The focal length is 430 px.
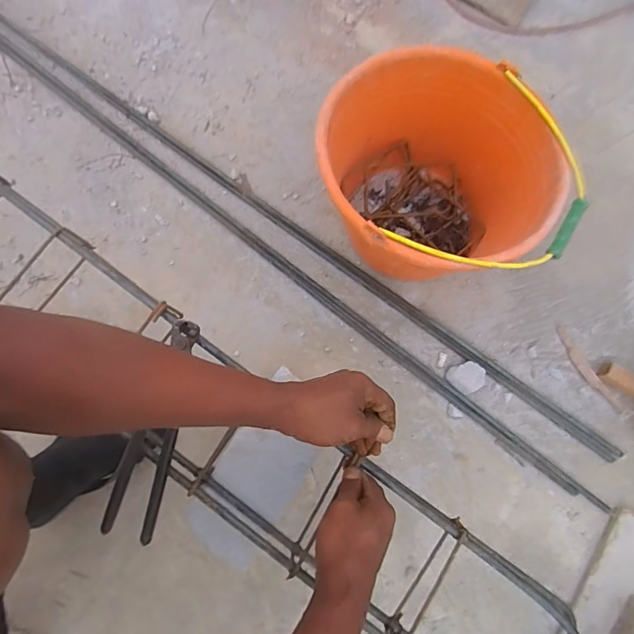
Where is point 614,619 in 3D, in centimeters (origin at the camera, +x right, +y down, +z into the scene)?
(41.6, 42.3, 60.0)

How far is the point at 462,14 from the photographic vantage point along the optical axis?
32.45 inches

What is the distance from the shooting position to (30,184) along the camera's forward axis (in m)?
0.769

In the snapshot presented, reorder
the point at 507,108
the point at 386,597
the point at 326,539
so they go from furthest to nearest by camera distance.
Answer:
the point at 386,597 → the point at 507,108 → the point at 326,539

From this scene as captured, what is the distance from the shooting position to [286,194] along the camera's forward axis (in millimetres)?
760

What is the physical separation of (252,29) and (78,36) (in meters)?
0.352

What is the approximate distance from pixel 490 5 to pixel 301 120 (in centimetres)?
42.9

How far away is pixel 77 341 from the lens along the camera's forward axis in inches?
11.81

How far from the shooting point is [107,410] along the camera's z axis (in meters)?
0.308

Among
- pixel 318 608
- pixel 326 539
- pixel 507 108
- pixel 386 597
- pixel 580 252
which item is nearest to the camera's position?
pixel 318 608

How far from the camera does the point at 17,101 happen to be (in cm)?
80.7

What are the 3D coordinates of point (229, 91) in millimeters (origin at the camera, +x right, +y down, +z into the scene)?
(-167, -427, 813)

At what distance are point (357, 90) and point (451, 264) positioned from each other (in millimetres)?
275

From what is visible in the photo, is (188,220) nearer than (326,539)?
No

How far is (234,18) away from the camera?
819 mm

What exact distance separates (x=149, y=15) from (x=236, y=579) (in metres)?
1.059

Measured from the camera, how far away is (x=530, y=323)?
715 millimetres

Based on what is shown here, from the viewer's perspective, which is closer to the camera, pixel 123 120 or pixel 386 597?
pixel 386 597

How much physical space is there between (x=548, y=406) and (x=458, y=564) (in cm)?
28.1

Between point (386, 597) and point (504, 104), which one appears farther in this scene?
point (386, 597)

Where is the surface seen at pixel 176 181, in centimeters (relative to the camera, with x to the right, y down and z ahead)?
(-25.2, -24.3, 77.0)

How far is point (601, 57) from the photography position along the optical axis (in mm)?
813

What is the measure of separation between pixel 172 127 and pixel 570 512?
934mm
